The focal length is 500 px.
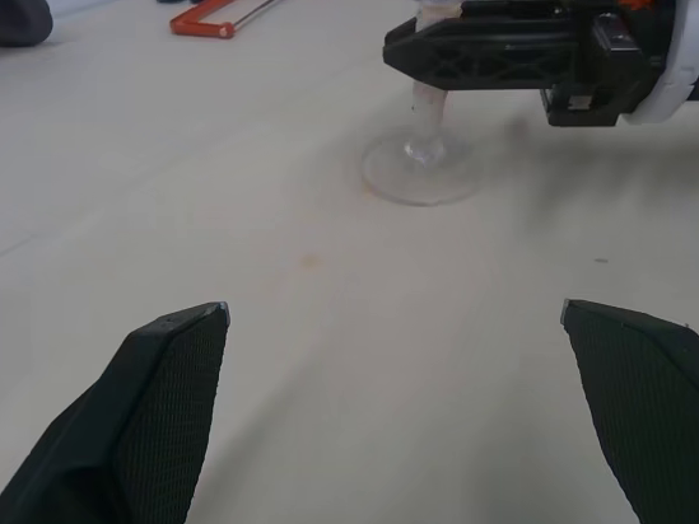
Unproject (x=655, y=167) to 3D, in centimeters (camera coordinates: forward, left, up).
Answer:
(25.8, -15.9, 4.9)

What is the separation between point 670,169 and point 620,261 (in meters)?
0.08

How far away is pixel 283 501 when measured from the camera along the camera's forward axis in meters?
0.14

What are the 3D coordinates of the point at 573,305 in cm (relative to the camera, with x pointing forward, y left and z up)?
(10.1, -4.6, -0.9)

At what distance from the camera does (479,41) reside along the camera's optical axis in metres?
0.20

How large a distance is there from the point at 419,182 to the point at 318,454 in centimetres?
15.5

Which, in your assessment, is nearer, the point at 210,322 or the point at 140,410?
the point at 140,410

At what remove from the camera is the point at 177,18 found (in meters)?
0.49

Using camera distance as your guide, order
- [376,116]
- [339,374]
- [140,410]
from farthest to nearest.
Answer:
[376,116] > [339,374] > [140,410]

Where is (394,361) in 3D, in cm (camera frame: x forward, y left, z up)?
(18.0, -1.6, -3.6)

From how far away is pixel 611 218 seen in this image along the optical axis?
22.9 cm

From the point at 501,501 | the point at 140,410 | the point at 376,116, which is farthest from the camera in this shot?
the point at 376,116

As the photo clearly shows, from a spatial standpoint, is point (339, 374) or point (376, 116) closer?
point (339, 374)

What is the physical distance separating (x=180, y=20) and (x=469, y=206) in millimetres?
381

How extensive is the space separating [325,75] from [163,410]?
343mm

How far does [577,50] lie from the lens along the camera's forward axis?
191 mm

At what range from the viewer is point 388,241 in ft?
0.76

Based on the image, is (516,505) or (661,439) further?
(516,505)

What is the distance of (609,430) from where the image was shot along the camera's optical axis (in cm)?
8.5

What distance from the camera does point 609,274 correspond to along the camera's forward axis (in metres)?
0.20

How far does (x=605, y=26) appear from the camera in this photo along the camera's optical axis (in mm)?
183

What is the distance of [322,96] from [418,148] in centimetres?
10.6
